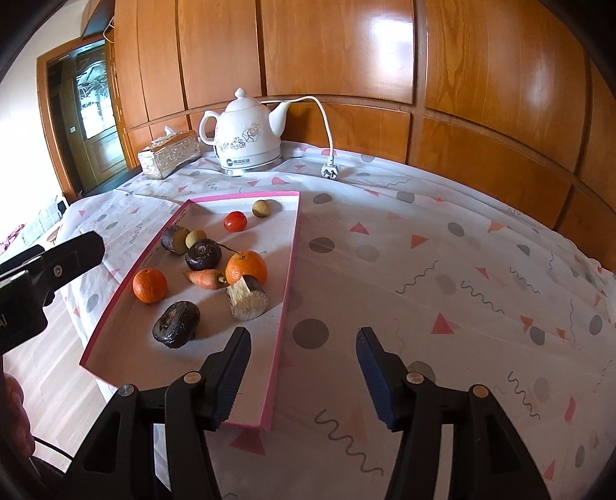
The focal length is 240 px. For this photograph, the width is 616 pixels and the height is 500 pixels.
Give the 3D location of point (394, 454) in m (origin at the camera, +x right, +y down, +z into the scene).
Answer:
(0.064, 0.130, 0.118)

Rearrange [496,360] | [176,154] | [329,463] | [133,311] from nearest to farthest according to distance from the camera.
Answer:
[329,463], [496,360], [133,311], [176,154]

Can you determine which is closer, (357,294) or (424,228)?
(357,294)

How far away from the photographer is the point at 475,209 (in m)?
0.336

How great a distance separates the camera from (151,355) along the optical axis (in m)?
0.175

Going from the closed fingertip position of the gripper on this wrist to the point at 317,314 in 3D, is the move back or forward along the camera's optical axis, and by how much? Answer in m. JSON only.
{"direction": "forward", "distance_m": 0.082}

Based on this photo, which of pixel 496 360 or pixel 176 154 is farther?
pixel 176 154

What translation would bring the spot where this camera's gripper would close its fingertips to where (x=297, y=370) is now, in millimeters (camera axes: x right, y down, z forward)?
(-5, 43, 43)

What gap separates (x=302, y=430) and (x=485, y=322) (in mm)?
211

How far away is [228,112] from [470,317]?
54.5 cm

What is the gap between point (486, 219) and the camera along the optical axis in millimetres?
281

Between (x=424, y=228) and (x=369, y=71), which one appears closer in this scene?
(x=424, y=228)

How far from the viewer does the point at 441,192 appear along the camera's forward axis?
37.1 cm

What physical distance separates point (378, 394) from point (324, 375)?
0.328ft

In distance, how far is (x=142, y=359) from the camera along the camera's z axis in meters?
0.171

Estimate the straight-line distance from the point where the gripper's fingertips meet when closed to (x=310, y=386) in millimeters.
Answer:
62

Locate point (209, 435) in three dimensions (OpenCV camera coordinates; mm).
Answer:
(-67, 121, 131)

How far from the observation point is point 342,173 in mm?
449

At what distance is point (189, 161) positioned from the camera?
59.7 cm

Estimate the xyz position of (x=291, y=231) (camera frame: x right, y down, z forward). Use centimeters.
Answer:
(-1.4, -4.7, 29.8)

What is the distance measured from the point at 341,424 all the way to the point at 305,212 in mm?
273

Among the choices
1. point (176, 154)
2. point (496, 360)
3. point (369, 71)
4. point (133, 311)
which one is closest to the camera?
point (496, 360)

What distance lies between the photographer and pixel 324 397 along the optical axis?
0.156 metres

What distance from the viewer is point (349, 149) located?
1.568 ft

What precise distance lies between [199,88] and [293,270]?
2.418 ft

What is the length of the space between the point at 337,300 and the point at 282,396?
0.104 metres

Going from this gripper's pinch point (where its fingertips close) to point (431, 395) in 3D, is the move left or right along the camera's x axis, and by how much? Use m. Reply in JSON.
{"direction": "right", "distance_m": 0.042}
